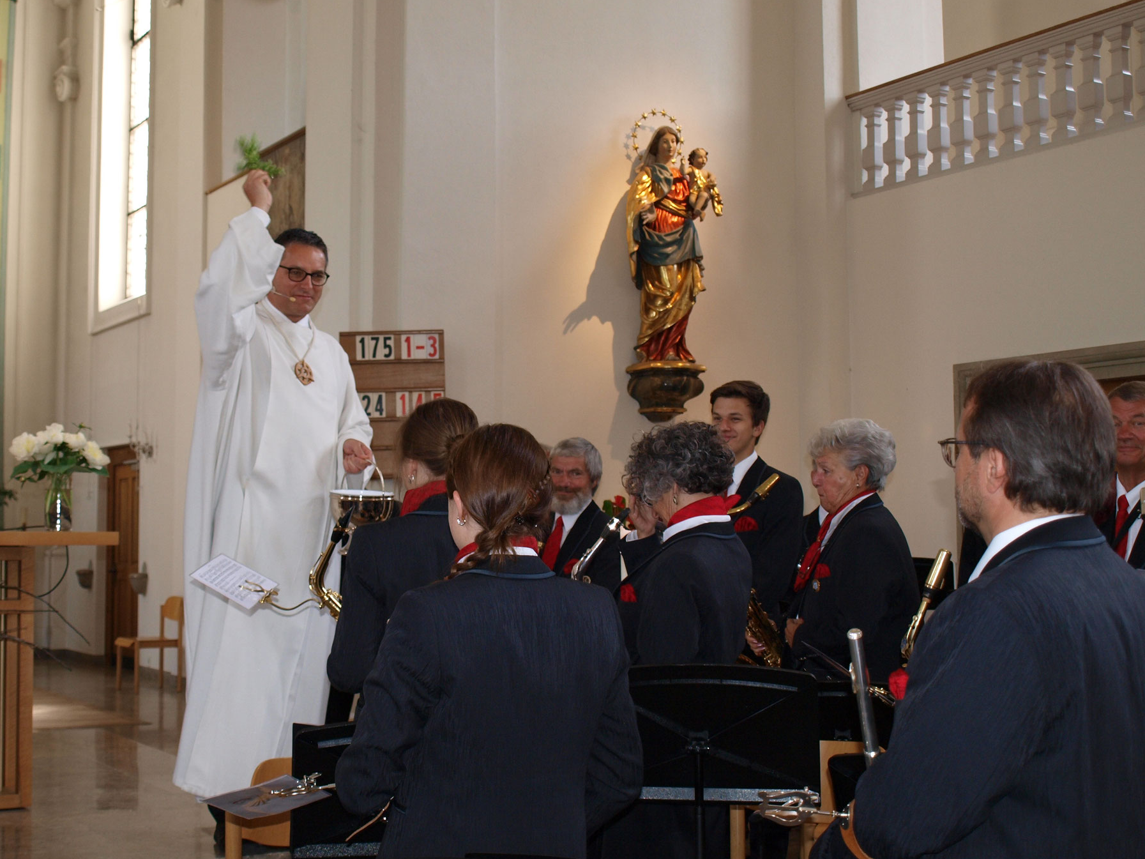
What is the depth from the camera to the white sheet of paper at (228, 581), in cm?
382.8
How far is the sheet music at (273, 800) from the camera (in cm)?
253.7
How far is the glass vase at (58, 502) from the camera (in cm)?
633.6
